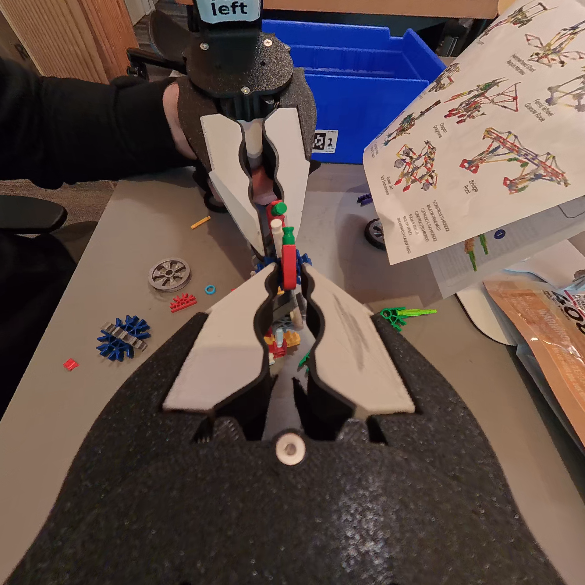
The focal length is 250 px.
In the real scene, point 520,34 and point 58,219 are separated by 64.3 centimeters, point to point.
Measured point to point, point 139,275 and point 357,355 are 23.7 centimeters apart.
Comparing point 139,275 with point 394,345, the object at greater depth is point 139,275.
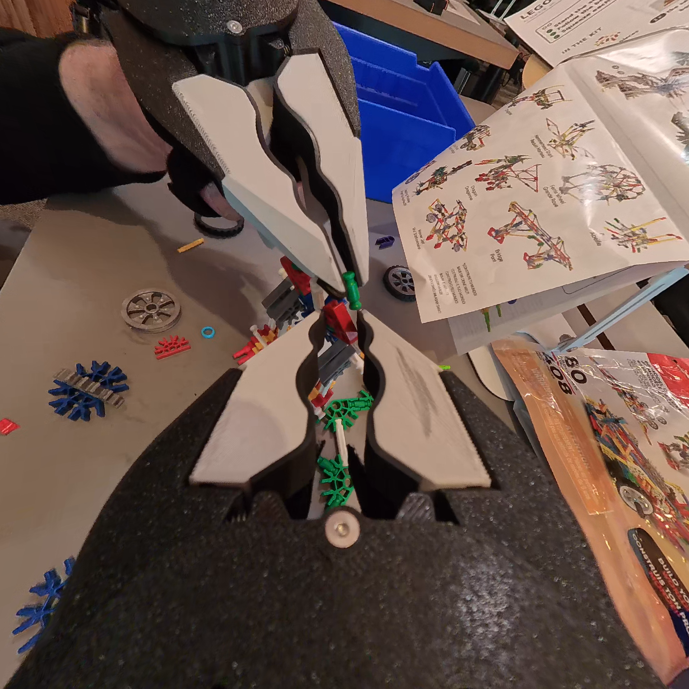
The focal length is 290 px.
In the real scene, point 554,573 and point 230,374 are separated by 8.9 centimeters, point to point.
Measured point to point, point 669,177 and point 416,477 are 23.2 centimeters apart.
